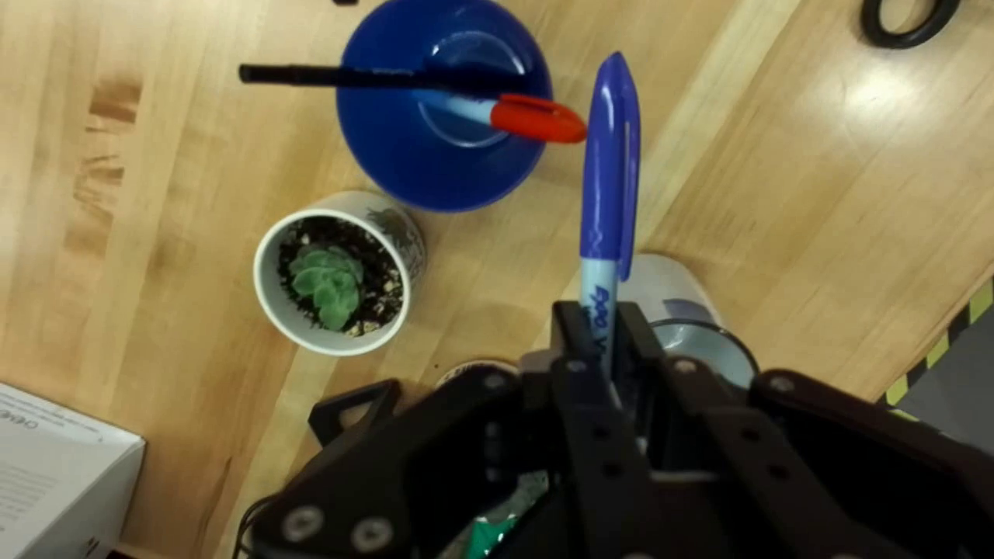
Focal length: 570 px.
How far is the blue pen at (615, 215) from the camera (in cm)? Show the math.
True size ≈ 1.4 cm
Edges: (582, 214), (635, 217)
Size in the image = sqrt((635 - 582)^2 + (217 - 214)^2) = 53 px
Depth = focal length * true size / size in the image = 570 * 1.4 / 53 = 15.1 cm
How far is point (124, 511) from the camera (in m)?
0.415
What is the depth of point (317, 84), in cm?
19.6
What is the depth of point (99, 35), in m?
0.302
